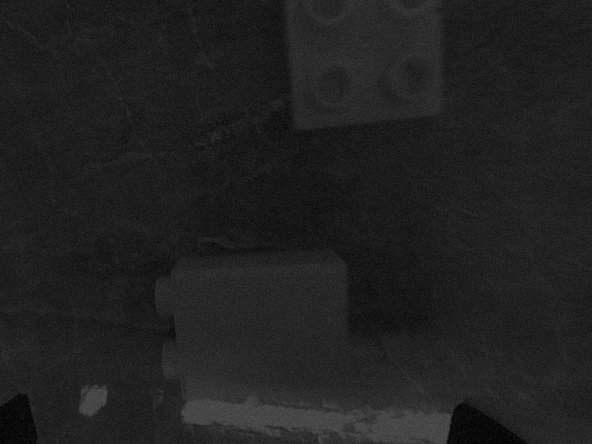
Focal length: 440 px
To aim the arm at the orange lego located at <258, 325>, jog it 0.4 centimetres right and 1.5 centimetres up.
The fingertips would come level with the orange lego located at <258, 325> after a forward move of 1.2 centimetres.
